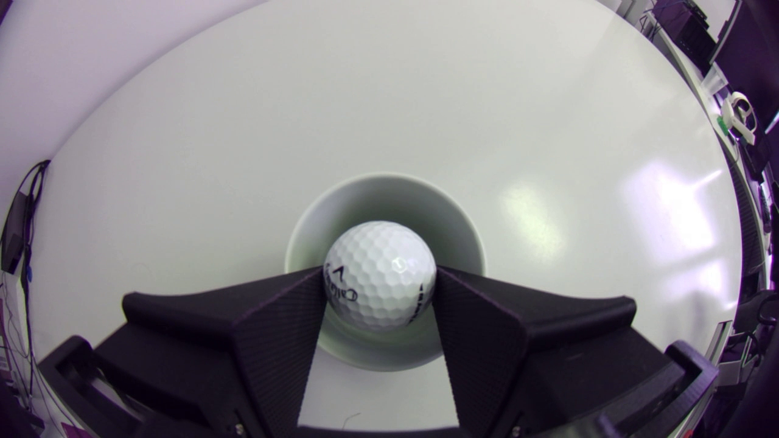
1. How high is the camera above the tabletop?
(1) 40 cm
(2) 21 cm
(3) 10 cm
(2)
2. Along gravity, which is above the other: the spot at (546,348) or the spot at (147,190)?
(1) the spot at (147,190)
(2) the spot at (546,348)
(2)
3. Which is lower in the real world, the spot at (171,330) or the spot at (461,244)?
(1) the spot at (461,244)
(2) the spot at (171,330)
(1)
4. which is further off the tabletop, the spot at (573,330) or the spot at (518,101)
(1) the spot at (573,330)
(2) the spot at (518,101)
(1)
